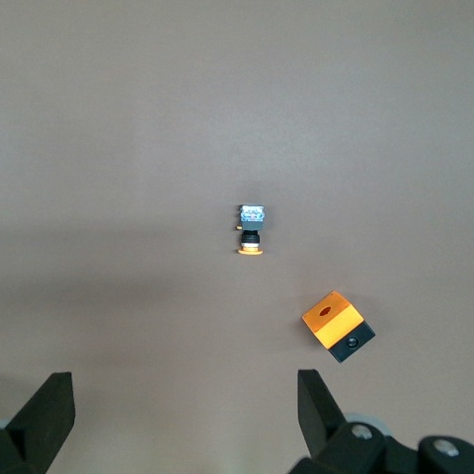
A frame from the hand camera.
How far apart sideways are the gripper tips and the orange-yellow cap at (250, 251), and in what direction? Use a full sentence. The side-to-side move that centers the gripper on the orange-yellow cap at (250, 251) is 0.077 m to the right.
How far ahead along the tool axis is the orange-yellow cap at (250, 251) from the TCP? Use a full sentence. The gripper's remaining advance to be level with the orange-yellow cap at (250, 251) is 0.434 m.
